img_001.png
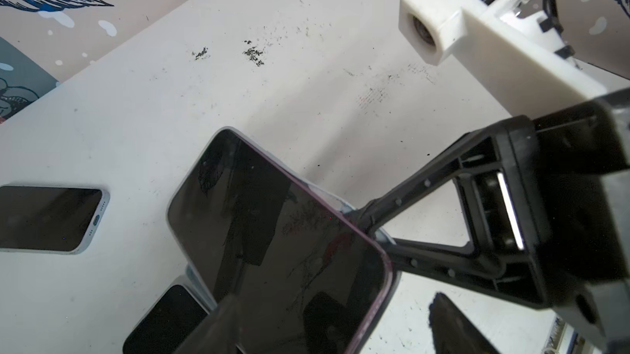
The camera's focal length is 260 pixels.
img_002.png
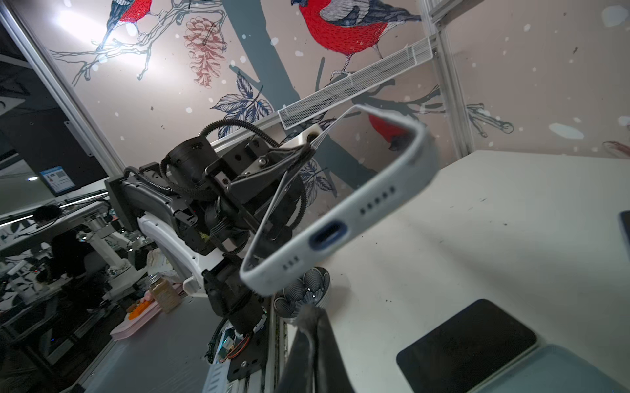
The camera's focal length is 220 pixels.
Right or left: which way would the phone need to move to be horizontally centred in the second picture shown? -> left
